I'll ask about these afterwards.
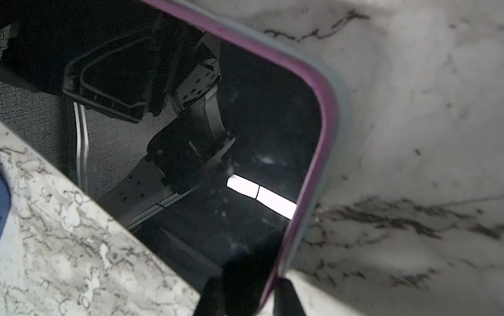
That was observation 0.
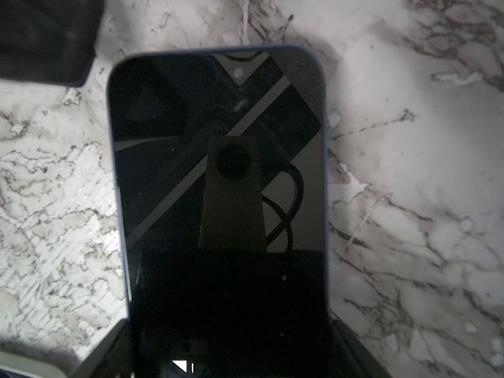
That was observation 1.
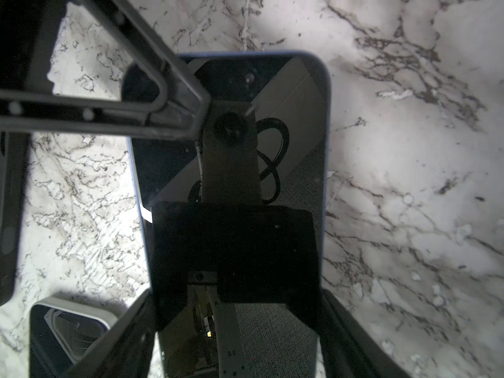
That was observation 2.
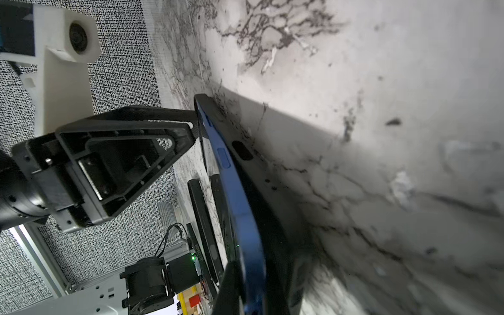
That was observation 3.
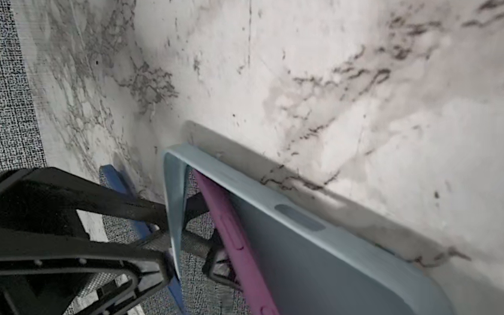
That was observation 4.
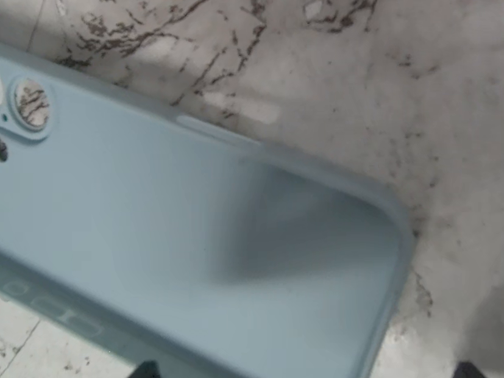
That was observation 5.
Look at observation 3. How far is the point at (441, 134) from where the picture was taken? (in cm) 4.6 cm
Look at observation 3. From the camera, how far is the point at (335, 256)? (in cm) 8.7 cm
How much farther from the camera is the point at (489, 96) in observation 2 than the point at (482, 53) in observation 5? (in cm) 2.5 cm
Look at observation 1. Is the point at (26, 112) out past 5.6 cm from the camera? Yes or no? yes
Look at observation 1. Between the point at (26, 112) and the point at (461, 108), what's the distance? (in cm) 18.3 cm
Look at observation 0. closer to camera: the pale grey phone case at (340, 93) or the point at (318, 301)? the pale grey phone case at (340, 93)
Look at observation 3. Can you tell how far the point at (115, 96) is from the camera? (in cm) 56.4 cm
